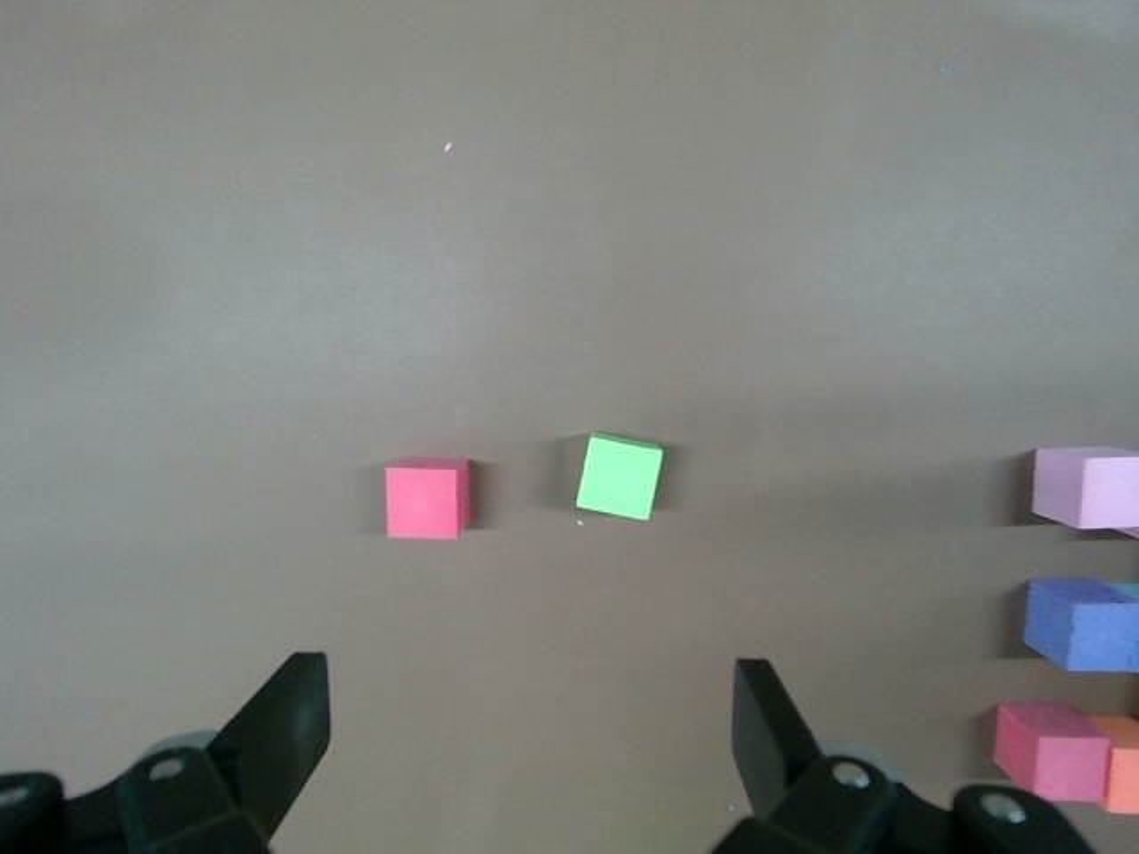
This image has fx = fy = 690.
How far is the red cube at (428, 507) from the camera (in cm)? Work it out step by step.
Physical size ≈ 6.5 cm
Opposite edges: (428, 459), (428, 538)
Size in the image = 538 − 459 = 79 px
Distance from the camera = focal length × physical size / size in the image = 690 × 6.5 / 79 = 56.8 cm
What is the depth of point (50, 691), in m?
0.662
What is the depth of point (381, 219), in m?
0.601
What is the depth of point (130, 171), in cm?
59.9
